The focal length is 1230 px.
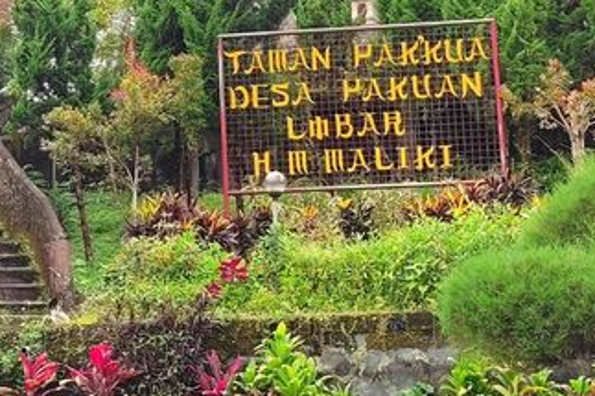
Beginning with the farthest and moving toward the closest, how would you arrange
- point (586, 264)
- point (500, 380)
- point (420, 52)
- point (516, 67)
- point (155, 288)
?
1. point (516, 67)
2. point (420, 52)
3. point (155, 288)
4. point (500, 380)
5. point (586, 264)

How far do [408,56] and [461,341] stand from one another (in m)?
6.76

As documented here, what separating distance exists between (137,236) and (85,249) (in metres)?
3.18

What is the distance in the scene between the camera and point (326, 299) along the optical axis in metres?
10.1

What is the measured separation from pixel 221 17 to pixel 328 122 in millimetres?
5380

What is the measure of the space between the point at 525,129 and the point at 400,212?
4.29m

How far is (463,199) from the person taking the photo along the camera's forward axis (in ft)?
42.4

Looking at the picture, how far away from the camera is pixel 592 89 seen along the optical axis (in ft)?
48.8

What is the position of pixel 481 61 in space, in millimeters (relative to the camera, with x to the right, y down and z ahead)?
(2012, -1500, 13928)

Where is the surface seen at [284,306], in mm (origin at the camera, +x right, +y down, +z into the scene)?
(-106, 871, 9931)

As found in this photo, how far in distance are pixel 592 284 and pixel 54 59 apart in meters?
14.3

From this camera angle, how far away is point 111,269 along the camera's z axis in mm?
11665

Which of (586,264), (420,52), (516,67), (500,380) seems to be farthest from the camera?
(516,67)

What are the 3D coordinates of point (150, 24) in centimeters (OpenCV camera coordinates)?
(-222, -261, 1852)

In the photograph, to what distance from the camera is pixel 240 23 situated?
18.2 meters

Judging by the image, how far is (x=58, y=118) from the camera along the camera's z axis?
16.2 m

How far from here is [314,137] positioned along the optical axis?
513 inches

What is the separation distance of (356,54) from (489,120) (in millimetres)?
2773

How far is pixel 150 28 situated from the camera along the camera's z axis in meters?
18.5

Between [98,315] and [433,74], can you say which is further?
[433,74]

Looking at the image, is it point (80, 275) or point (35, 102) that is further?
point (35, 102)

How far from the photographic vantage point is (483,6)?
16.9m

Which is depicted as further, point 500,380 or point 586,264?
point 500,380
